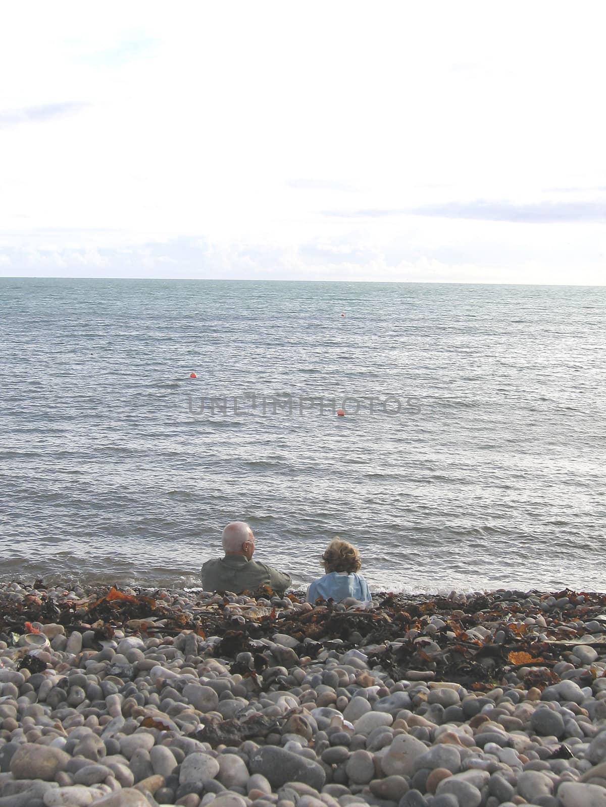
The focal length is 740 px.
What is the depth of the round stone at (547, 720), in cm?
375.2
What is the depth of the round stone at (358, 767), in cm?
331.6
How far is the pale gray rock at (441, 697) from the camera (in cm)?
407.0
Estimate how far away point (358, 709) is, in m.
3.947
